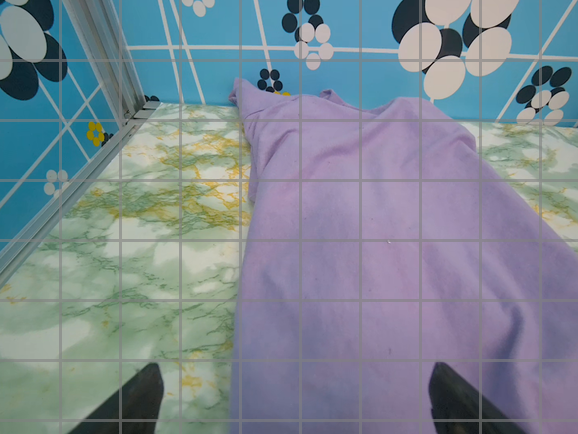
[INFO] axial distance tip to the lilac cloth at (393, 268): 9.6 cm
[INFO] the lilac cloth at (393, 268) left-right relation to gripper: right
